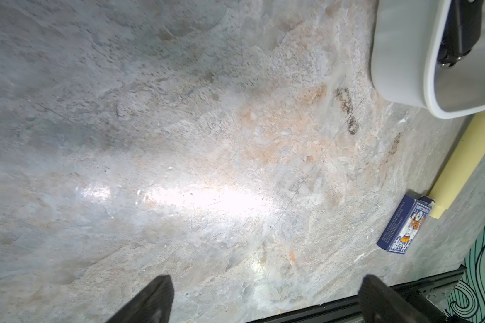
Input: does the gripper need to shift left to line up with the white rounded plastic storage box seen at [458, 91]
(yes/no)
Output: No
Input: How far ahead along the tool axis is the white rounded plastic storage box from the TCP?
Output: 0.163m
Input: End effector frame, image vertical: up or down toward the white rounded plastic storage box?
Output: Up
